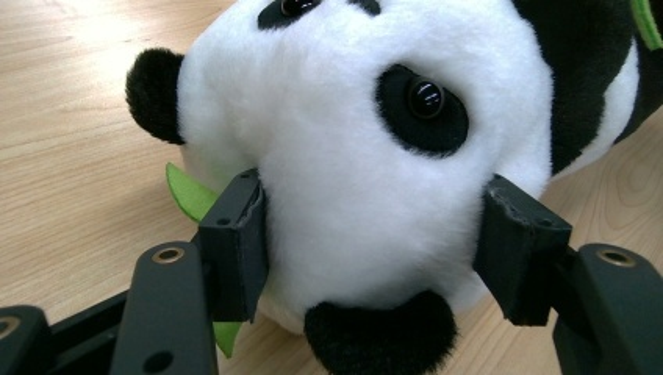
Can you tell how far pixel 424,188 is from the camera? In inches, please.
approx. 3.0 in
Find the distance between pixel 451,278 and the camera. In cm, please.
approx. 8.2 cm
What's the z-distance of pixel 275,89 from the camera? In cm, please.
approx. 8.1 cm
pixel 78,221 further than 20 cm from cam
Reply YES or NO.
NO
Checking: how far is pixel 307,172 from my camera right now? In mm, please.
approx. 77 mm
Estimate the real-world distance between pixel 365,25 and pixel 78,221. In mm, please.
approx. 135 mm
